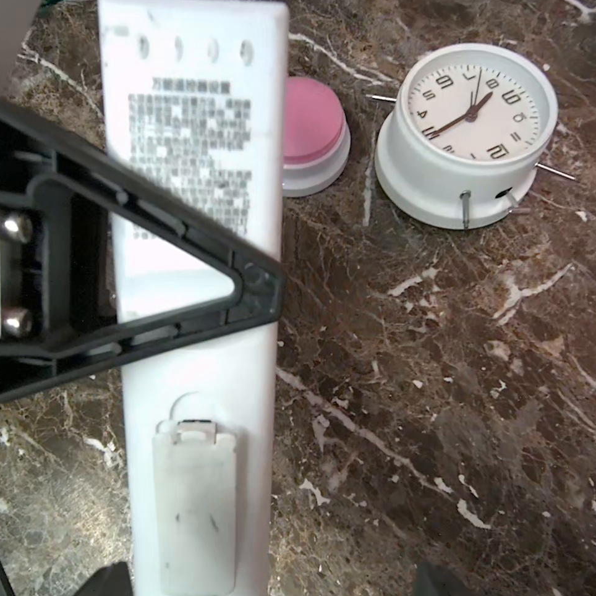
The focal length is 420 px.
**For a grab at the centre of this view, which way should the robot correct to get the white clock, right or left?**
right

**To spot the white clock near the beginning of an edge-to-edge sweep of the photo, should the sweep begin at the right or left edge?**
right

